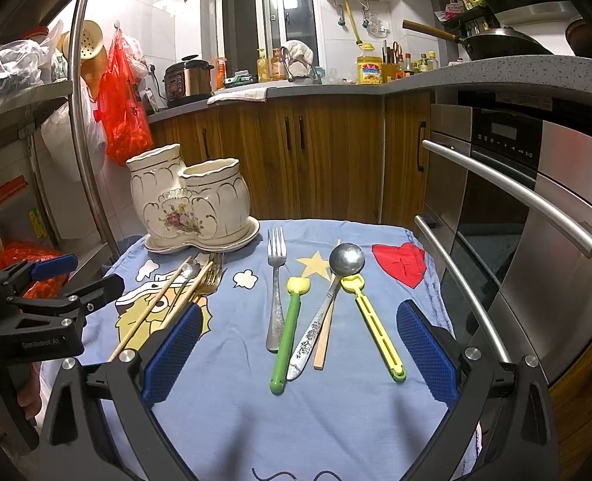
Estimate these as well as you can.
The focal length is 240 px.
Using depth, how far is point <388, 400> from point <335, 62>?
1.675 meters.
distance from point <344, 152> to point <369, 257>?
0.877 meters.
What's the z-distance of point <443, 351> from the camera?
0.068 meters.
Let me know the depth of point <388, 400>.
0.136 meters.
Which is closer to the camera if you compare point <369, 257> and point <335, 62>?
Point <369, 257>.
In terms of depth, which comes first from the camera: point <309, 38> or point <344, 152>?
Point <344, 152>.
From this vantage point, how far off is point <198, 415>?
0.134 meters.
